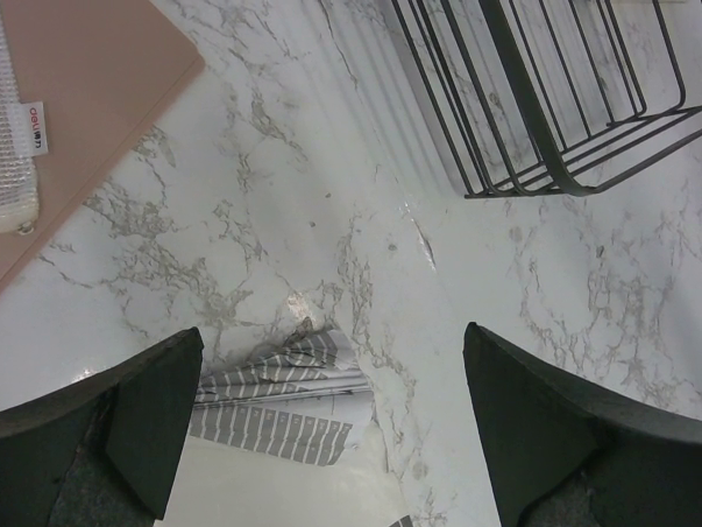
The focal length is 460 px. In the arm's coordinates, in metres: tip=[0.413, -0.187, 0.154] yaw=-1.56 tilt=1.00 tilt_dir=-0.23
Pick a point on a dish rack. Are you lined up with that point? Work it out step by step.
Dish rack: at (551, 98)
Going straight down, the gripper lands at: (253, 329)
Offset right in the picture ≈ 0.246 m
Offset up in the picture ≈ 0.188 m
Picture right, in the arm's axes = (cos(yaw), sin(yaw)) = (cos(-1.56), sin(-1.56)) = (0.011, -1.000)
Picture up, in the arm's axes = (-sin(yaw), cos(yaw)) = (1.000, 0.011)
Move = offset right × picture right + offset up × picture up = 0.246 × (0.011, -1.000) + 0.188 × (1.000, 0.011) = (0.191, -0.244) m
New position = tip + move = (0.413, -0.187) + (0.191, -0.244) = (0.604, -0.431) m
Distance to move = √(0.191² + (-0.244)²) = 0.310 m
Lined up (within 0.02 m)? 0.310 ≥ 0.02, so no
